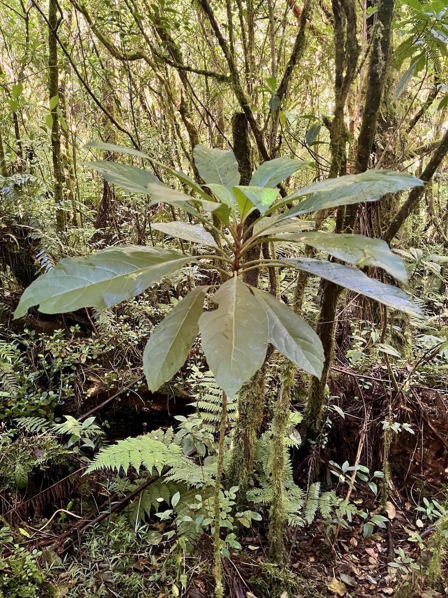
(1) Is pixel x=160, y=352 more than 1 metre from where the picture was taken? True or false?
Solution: False.
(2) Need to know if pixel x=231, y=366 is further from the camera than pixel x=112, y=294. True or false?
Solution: False.
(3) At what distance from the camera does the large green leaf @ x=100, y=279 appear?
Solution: Roughly 0.767 metres.
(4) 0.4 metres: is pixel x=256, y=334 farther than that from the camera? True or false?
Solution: True.
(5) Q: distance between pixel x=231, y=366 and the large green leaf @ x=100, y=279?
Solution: Roughly 0.308 metres.
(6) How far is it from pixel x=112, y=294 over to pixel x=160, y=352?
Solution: Roughly 0.151 metres.
